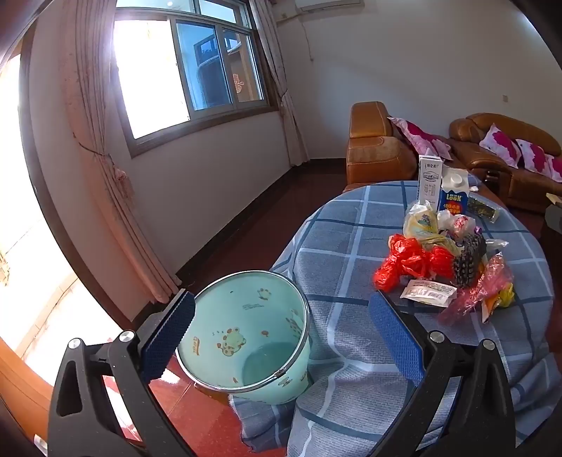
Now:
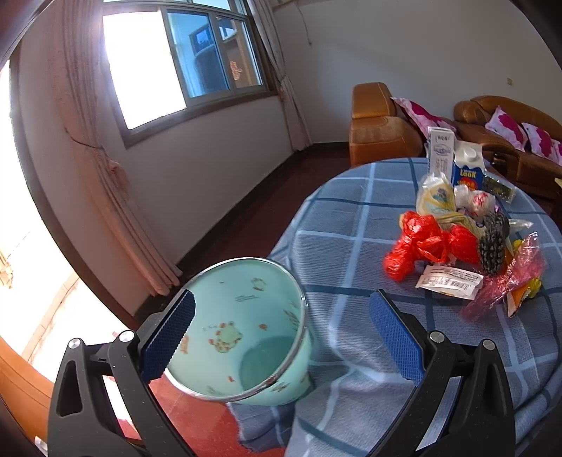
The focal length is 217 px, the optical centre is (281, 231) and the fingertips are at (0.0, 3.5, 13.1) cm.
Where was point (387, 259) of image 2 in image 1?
[376, 274]
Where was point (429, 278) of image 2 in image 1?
[411, 290]
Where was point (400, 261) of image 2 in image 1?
[387, 275]
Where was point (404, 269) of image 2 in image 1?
[390, 283]
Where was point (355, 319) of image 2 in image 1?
[349, 322]
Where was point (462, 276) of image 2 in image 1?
[438, 288]
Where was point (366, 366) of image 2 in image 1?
[358, 359]
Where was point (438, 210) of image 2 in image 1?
[422, 232]
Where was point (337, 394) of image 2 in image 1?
[334, 385]
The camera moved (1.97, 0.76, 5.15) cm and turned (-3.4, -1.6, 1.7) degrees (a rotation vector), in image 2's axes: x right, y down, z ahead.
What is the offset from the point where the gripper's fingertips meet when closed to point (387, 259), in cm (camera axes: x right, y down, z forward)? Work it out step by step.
In image 1: (376, 274)
Lens distortion: small
Without the rotation = (376, 274) rotated by (3.4, 1.6, -1.7) degrees = (383, 258)
Disparity in x = 383 - 387 = -4 px, too small to triangulate
Depth ~ 22.6 cm
Right of the camera ~ 12.1 cm
Down from the camera ~ 3.3 cm
Offset = (right, down, depth) - fingertips = (12.1, 3.3, 22.6) - (0.0, 3.5, 13.1) = (12.1, -0.2, 9.5) cm
Between the fingers? no
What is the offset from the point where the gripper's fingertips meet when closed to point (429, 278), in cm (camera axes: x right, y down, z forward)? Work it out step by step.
In image 1: (411, 290)
Lens distortion: too large to triangulate
Depth ~ 20.6 cm
Right of the camera ~ 17.4 cm
Down from the camera ~ 5.6 cm
Offset = (right, down, depth) - fingertips = (17.4, 5.6, 20.6) - (0.0, 3.5, 13.1) = (17.4, 2.1, 7.5) cm
Between the fingers? no
